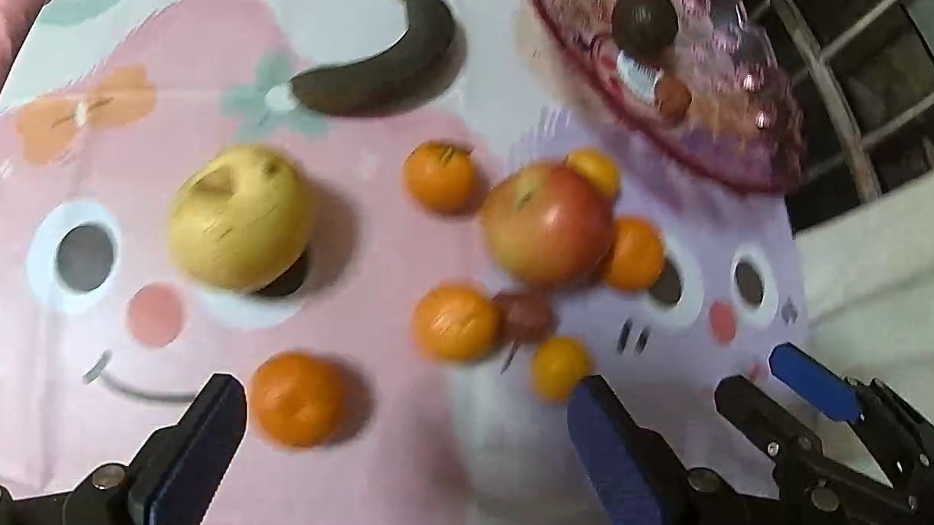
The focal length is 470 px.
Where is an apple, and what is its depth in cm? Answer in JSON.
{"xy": [546, 224], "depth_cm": 21.3}
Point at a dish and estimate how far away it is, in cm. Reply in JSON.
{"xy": [749, 98], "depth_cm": 31.2}
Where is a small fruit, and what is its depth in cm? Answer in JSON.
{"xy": [673, 98], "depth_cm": 30.6}
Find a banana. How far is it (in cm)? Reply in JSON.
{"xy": [381, 63], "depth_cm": 26.2}
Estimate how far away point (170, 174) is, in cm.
24.7
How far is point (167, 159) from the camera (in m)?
0.25
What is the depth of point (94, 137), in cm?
24.5
